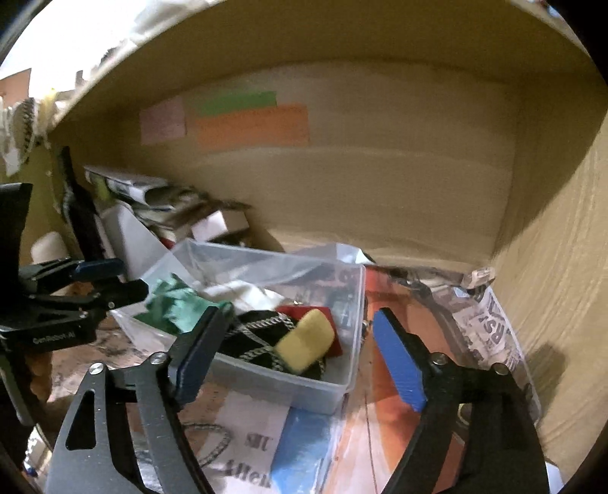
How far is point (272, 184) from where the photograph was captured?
0.37 meters

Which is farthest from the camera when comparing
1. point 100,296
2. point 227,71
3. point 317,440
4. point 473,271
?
point 473,271

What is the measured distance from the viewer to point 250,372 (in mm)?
160

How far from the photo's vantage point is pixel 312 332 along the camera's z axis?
0.637ft

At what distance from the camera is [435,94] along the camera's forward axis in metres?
0.22

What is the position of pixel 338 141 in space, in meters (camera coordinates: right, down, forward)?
(0.058, -0.153, 0.301)

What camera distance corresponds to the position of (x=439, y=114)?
0.23 meters

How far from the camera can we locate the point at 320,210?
0.36 meters

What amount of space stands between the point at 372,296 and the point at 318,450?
0.734 ft

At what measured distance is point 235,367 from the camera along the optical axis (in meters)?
0.16

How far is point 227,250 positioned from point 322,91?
0.843ft

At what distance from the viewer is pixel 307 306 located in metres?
0.28

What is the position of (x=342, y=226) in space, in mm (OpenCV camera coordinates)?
(70, -39, 363)

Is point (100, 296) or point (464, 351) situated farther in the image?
point (464, 351)

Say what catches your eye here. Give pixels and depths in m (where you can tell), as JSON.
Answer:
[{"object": "clear plastic box", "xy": [342, 384]}, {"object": "chain", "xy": [258, 338]}, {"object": "green cloth", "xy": [170, 308], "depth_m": 0.212}, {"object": "yellow sponge", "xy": [304, 342], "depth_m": 0.181}, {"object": "side wall", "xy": [551, 285]}, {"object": "white cloth", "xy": [236, 293], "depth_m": 0.287}]

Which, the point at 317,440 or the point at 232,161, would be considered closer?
the point at 317,440

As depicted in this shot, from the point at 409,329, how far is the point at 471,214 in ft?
0.63

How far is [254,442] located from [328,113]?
15.39 inches
